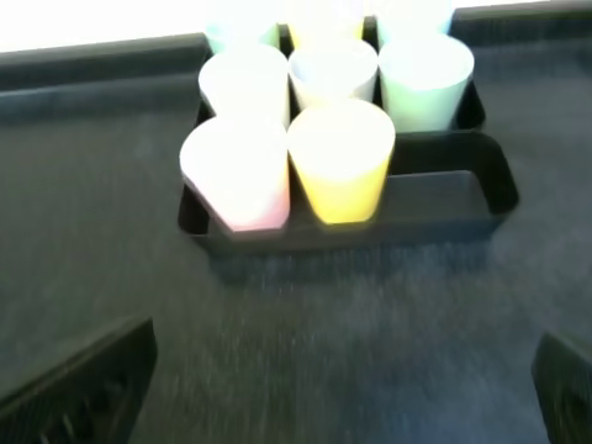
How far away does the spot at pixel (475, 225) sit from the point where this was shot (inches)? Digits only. 11.8
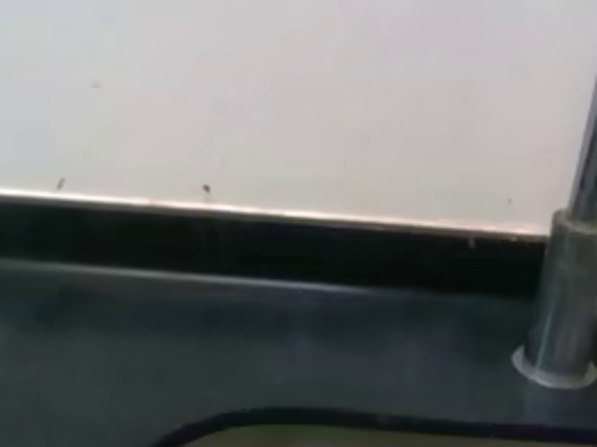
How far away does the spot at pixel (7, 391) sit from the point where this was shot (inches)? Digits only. 15.3
